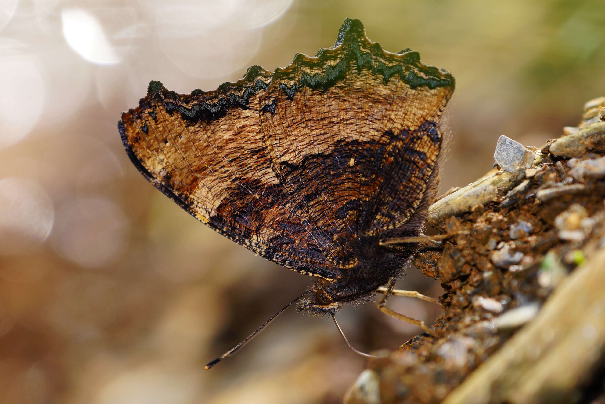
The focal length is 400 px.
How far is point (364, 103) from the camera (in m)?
0.05
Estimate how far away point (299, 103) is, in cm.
4.8
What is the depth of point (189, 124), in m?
0.05
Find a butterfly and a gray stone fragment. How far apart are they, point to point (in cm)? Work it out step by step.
Butterfly: pixel (307, 161), depth ≈ 4.9 cm
Gray stone fragment: pixel (512, 155), depth ≈ 4.5 cm
Gap in the image plane ≈ 2.3 cm
Depth gap = 4.9 − 4.5 = 0.4 cm
Distance = √(gap in the image plane² + depth gap²) = √(2.3² + 0.4²) = 2.3 cm
